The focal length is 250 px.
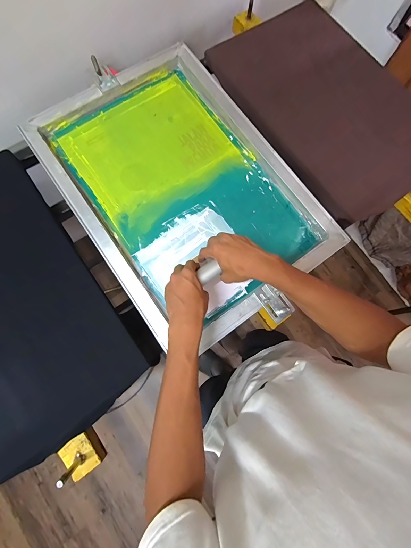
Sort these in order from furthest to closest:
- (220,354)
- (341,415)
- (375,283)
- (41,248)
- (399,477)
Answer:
(375,283) > (220,354) > (41,248) > (341,415) > (399,477)

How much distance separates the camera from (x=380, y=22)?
0.839 meters

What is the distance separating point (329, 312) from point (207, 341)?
231mm

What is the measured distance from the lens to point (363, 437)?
20.8 centimetres

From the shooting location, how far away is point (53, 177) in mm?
553

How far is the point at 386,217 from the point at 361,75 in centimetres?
69.7

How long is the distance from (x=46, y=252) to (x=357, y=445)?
2.270 ft

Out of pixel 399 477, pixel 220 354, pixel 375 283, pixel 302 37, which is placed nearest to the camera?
pixel 399 477

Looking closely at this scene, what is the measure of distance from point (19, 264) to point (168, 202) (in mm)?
378

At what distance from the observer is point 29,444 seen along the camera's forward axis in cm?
47.7

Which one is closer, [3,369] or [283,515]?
[283,515]

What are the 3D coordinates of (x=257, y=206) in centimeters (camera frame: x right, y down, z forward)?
(12.4, -15.9, 58.4)

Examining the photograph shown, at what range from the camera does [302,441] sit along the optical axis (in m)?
0.244

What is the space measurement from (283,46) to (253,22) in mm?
130

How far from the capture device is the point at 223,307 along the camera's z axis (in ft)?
1.742

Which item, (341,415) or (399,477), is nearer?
(399,477)

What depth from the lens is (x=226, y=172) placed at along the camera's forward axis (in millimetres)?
593

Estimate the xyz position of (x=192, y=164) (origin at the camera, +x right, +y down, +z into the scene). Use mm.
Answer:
(-32, -265, 598)

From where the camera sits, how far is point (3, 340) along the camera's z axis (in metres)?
0.522

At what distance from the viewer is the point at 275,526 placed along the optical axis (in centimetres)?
18.4

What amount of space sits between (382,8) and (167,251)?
1094 millimetres

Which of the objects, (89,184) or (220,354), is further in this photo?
(220,354)

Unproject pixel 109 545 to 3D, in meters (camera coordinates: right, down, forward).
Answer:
(-0.445, 1.256, 1.137)
